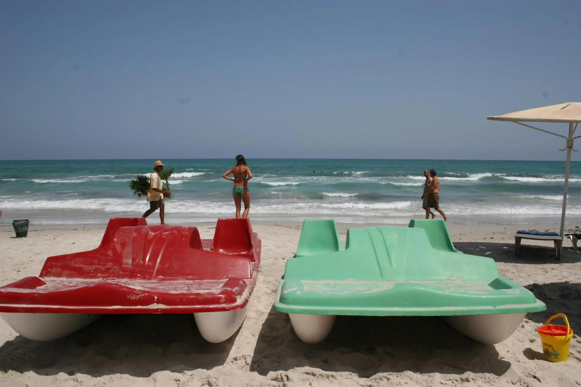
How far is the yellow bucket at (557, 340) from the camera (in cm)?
314.8
